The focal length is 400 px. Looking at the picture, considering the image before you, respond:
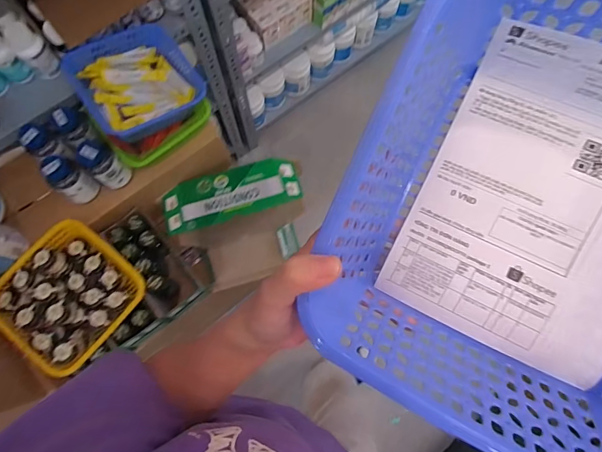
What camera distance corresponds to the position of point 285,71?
4.334 ft

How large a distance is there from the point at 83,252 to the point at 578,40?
82.3 centimetres

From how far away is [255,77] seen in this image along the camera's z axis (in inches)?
46.15

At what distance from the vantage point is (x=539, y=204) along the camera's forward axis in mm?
251

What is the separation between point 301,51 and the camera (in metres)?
1.307

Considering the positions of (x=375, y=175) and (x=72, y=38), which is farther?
(x=72, y=38)

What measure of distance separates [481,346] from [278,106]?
125.7 cm

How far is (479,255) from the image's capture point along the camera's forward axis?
26.0cm

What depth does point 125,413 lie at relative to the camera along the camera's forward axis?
0.286m

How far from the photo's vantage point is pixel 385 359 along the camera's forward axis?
23.1 centimetres

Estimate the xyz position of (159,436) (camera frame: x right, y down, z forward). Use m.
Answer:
(-0.097, 0.145, 0.273)

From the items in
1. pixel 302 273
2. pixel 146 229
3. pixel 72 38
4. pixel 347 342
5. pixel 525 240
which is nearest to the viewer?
pixel 302 273

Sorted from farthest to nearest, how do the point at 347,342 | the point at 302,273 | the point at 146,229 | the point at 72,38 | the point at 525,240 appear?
1. the point at 146,229
2. the point at 72,38
3. the point at 525,240
4. the point at 347,342
5. the point at 302,273

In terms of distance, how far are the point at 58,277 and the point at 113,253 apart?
111 mm

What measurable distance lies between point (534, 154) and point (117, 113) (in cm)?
68.0

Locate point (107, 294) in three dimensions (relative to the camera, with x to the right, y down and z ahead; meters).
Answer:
(-0.371, 0.132, 0.761)

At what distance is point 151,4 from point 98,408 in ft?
2.482

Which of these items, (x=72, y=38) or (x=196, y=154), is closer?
(x=72, y=38)

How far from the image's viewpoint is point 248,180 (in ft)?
2.905

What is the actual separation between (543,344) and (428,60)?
18.9 centimetres

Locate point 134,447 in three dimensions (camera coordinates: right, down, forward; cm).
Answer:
(-10.7, 14.1, 25.4)

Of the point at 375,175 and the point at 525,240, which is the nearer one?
the point at 375,175

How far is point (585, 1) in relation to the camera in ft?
0.609
